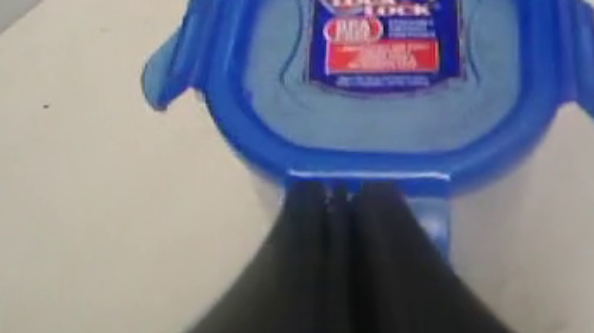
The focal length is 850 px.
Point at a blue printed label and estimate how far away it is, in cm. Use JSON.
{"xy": [385, 28], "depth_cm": 19.3}
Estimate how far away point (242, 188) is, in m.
0.375
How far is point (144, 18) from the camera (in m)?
0.450
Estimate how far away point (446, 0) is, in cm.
19.8
